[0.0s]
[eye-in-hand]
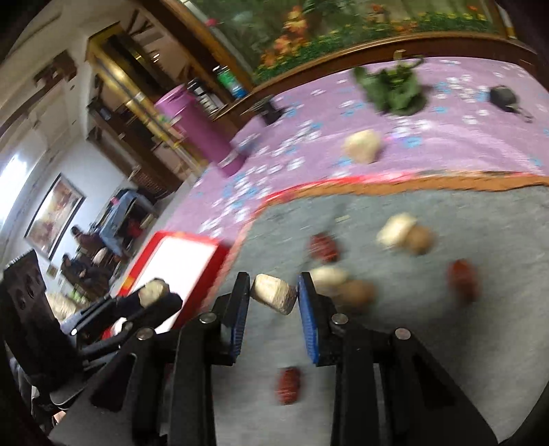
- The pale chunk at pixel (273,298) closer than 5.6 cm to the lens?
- Nope
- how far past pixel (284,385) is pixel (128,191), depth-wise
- 298.6 cm
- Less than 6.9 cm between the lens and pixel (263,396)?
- Nope
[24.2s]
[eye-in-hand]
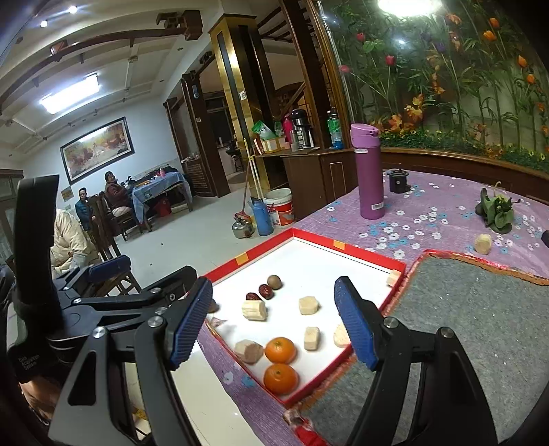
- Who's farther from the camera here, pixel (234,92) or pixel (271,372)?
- Pixel (234,92)
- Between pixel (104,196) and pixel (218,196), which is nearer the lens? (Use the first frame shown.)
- Pixel (218,196)
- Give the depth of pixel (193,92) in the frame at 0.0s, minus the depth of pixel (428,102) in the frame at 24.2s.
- 66.1 cm
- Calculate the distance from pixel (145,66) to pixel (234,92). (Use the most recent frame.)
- 233.3 cm
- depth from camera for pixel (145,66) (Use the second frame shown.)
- 245.4 cm
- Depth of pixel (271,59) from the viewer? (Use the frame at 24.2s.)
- 326.2 cm
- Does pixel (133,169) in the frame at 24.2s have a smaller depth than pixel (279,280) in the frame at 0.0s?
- Nope
